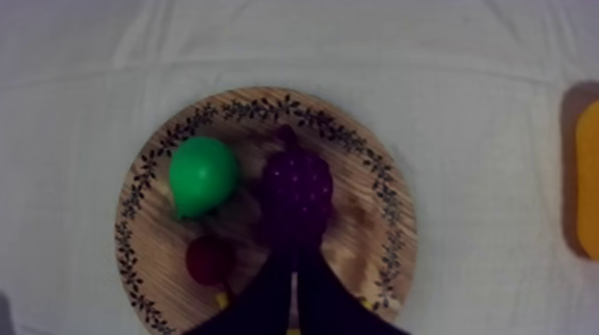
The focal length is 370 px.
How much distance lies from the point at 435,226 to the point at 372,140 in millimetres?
109

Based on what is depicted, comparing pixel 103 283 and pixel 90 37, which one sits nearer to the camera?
pixel 103 283

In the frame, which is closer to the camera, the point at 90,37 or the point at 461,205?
the point at 461,205

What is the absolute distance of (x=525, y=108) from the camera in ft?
1.162

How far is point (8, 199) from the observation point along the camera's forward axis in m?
0.362

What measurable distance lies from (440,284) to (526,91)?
9.51 inches

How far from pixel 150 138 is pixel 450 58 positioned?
0.330m

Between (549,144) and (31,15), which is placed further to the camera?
(31,15)

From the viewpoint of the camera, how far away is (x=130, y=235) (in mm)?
347

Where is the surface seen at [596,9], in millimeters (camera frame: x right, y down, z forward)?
(432, -233, 363)

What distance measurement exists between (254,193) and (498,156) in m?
0.260

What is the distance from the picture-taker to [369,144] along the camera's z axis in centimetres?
34.3

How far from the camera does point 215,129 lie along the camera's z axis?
0.354m

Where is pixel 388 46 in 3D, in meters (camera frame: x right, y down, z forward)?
(0.094, -0.129, 0.363)

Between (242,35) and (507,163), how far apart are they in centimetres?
31.9

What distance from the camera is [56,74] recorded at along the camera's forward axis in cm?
37.3

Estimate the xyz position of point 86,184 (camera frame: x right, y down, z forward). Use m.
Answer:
(-0.240, 0.019, 0.360)

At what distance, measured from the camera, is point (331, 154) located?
1.137ft

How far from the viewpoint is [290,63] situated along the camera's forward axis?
0.364m

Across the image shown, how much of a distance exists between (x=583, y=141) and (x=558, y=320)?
21.7cm

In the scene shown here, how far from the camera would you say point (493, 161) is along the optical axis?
0.350 m
